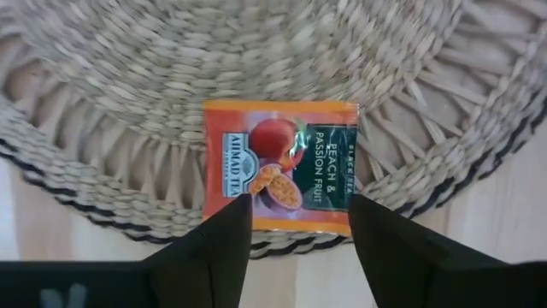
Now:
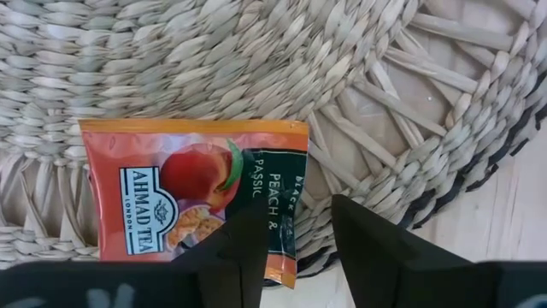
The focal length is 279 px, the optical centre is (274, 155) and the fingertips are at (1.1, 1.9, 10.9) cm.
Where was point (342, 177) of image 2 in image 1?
[384, 164]
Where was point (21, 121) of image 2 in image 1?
[153, 112]
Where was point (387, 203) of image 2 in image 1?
[418, 187]
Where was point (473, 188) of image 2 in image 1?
[484, 177]
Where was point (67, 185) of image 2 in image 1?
[177, 159]
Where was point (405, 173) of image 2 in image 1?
[432, 163]
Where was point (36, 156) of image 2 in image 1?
[159, 138]
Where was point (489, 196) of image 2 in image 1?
[494, 184]
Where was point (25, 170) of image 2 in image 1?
[150, 147]
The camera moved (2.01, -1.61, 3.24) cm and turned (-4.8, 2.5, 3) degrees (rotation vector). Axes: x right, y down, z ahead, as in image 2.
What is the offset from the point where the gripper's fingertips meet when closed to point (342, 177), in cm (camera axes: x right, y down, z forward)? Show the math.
In image 1: (384, 164)
Lens distortion: small
Corrected for the turn = (384, 164) rotated by (4.8, -2.5, -3) degrees = (370, 135)
Parallax in y = 135 - 177 = -42 px
Pixels from centre = 135 - 155 = -20 px
Depth = (focal length * move down - pixels from centre * move ahead) / parallax = (279 * (-1.61) - (-20) * 3.24) / (-42) = (-449.19 - (-64.8)) / (-42) = -384.39 / (-42) = 9.2 cm
Right of the camera = (x - centre x) * depth / focal length = (342 - 274) * 9.2 / 279 = 2.2 cm
Down from the camera = (y - centre y) * depth / focal length = (177 - 155) * 9.2 / 279 = 0.7 cm
Offset = (right, down, depth) - fingertips = (2.2, 0.7, 9.2) - (1.1, 1.9, 10.9) = (1.1, -1.2, -1.7) cm
Between the fingers? maybe
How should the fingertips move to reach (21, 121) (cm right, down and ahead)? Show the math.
In image 1: (153, 112)
Lens distortion: small
Corrected for the turn = (153, 112) rotated by (4.8, -2.5, -3) degrees = (133, 94)
Parallax in x = 133 - 21 = 112 px
Pixels from centre = 133 - 274 = -141 px
Depth = (focal length * move right - pixels from centre * move ahead) / parallax = (279 * 2.01 - (-141) * 3.24) / 112 = (560.79 - (-456.84)) / 112 = 1017.63 / 112 = 9.1 cm
Right of the camera = (x - centre x) * depth / focal length = (21 - 274) * 9.1 / 279 = -8.3 cm
Down from the camera = (y - centre y) * depth / focal length = (121 - 155) * 9.1 / 279 = -1.1 cm
Offset = (right, down, depth) - fingertips = (-8.3, -1.1, 9.1) - (1.1, 1.9, 10.9) = (-9.4, -3.0, -1.8) cm
Between the fingers? no
